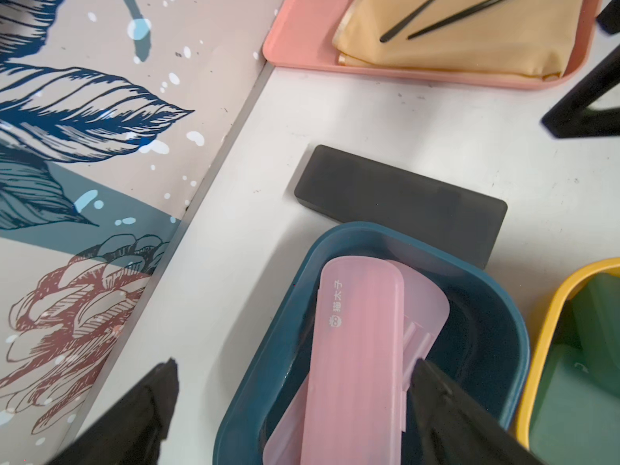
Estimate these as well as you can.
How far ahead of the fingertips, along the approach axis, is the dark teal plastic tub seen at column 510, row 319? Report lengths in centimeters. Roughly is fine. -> 7 centimeters
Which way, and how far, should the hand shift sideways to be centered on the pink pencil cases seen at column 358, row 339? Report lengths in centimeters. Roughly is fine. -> Right by 6 centimeters
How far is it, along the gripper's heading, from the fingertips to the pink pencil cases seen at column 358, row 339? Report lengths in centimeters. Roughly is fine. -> 10 centimeters
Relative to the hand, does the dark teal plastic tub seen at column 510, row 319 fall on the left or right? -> Right
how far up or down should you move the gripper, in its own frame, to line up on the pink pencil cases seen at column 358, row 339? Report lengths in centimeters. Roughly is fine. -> Down by 10 centimeters
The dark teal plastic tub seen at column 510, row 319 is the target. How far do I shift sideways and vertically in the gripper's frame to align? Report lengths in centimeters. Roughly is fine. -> Right by 14 centimeters; down by 4 centimeters
